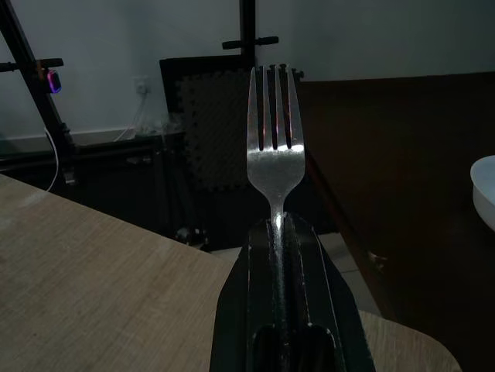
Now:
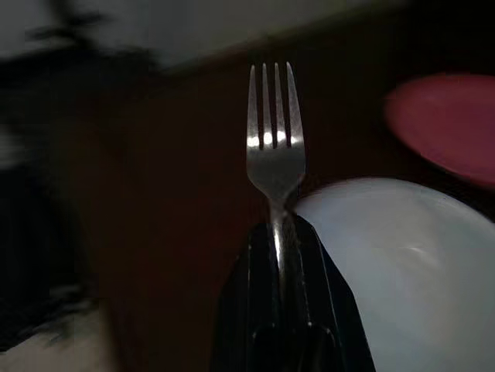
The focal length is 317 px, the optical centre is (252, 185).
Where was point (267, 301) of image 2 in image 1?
on the gripper
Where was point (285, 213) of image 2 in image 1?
on the gripper
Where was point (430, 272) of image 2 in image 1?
out of view
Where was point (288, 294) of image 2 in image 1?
on the gripper
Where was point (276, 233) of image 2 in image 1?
on the gripper
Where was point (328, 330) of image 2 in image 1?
on the gripper
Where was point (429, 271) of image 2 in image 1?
out of view
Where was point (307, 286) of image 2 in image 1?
on the gripper
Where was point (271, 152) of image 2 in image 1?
moved
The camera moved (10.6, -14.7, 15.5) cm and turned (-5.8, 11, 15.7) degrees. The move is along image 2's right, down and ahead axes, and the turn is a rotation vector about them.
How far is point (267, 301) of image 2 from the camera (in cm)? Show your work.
Same point in image 1: it moves with the camera, so can't triangulate
Estimated depth ≈ 7.1 cm
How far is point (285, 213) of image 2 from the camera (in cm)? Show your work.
Same point in image 1: it moves with the camera, so can't triangulate
Estimated depth ≈ 10.0 cm
